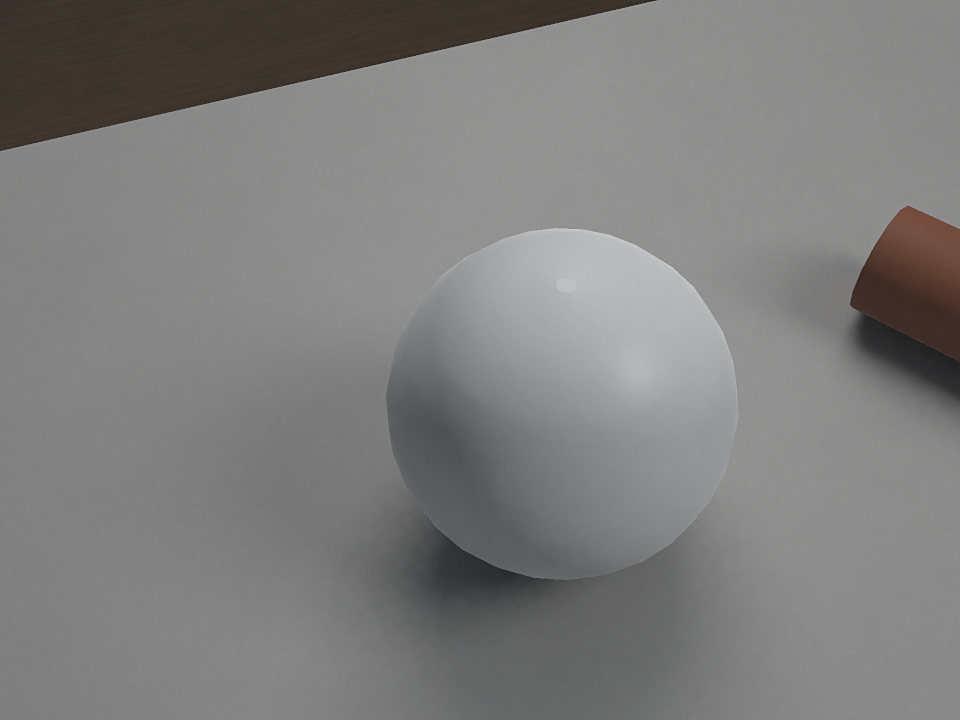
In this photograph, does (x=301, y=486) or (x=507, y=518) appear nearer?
(x=507, y=518)

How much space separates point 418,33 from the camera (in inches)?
57.32

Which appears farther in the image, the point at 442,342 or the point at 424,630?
the point at 424,630

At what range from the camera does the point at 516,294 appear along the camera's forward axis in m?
0.180

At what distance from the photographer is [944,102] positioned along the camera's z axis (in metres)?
0.302

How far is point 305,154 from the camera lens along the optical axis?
0.970 feet

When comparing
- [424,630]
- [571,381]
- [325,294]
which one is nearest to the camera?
[571,381]

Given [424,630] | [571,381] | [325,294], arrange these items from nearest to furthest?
[571,381] → [424,630] → [325,294]

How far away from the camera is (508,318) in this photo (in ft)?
0.585

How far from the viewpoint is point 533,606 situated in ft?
0.700

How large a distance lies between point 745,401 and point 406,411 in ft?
0.286

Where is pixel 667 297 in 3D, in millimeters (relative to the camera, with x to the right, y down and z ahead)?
(30, -10, 184)

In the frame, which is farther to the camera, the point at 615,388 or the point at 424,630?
the point at 424,630

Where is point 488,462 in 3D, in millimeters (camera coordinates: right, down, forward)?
(1, 16, 177)

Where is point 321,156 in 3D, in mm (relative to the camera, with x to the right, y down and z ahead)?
(-41, -53, 295)

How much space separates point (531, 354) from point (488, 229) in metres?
0.106

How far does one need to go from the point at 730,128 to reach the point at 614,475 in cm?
15.2

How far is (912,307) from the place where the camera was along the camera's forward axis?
236mm

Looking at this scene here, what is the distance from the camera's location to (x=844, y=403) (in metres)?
0.241

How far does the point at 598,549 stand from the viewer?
18.4cm

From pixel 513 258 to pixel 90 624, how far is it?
10.6cm

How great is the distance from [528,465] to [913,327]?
4.26 inches

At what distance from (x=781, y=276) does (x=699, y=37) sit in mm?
93
